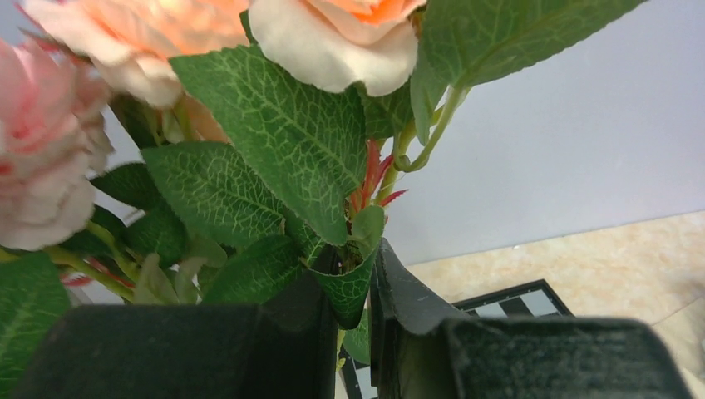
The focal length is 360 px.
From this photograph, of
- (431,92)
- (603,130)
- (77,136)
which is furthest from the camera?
(603,130)

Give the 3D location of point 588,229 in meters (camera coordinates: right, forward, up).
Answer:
(0.400, 0.621, -0.051)

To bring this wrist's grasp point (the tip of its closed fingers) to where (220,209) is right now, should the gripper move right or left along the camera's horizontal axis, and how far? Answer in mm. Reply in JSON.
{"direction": "left", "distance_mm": 50}

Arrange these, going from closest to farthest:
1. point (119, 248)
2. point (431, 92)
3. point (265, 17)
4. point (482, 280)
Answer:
point (265, 17), point (431, 92), point (119, 248), point (482, 280)

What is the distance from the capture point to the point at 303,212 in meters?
0.092

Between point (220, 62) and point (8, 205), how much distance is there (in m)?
0.086

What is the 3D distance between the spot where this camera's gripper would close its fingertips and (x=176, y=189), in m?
0.072

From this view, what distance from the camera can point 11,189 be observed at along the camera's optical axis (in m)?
0.106

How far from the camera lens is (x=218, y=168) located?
0.127m

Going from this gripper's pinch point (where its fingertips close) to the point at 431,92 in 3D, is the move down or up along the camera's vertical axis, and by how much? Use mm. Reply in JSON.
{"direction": "up", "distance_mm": 47}

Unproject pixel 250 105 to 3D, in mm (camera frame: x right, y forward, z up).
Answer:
(-24, 79, 21)

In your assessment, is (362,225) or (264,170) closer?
(264,170)

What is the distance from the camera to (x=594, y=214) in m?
0.598

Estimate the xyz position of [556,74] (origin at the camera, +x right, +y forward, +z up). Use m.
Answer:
(0.226, 0.406, 0.143)

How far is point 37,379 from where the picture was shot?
0.030 metres

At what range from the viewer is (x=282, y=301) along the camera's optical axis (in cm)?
8.4

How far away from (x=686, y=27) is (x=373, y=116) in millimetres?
500

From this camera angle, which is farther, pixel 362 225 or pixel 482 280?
pixel 482 280

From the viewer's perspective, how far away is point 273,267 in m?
0.125

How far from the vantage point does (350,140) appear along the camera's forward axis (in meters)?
0.098

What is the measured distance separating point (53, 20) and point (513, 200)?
0.535 metres

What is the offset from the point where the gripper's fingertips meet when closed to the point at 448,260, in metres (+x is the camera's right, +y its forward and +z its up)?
(0.146, 0.432, -0.079)

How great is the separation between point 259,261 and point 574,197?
1.873 feet

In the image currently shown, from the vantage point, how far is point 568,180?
1.735 feet

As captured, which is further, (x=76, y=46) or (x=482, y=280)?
(x=482, y=280)

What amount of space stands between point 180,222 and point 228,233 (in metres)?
0.045
